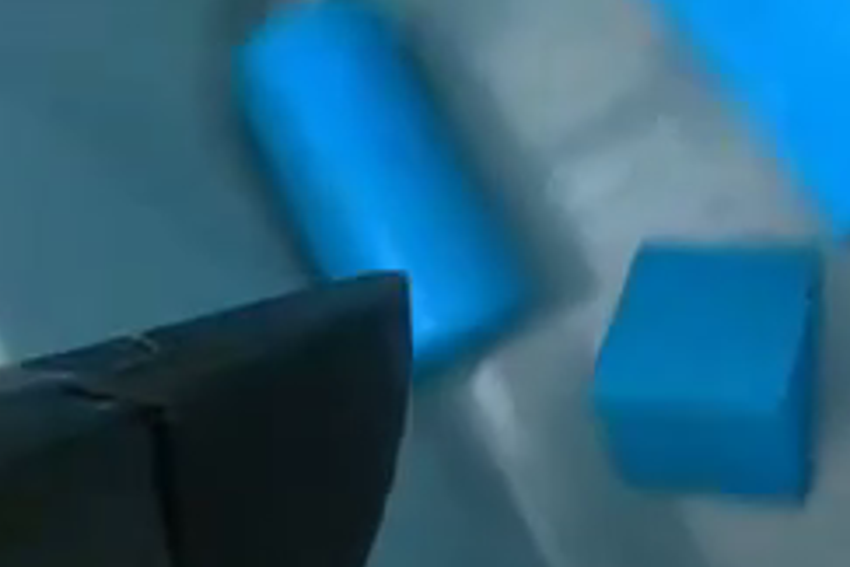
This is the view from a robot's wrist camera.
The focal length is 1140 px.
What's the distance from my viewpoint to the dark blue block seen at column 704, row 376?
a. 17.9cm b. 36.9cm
a

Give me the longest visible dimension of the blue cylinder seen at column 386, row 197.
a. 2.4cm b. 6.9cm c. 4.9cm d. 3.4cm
b

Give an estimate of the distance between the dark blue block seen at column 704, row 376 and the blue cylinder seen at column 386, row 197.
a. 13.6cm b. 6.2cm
b

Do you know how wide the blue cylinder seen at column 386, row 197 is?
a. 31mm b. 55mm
a

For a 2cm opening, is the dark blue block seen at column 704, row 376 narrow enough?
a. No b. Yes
a

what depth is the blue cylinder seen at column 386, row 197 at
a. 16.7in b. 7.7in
b

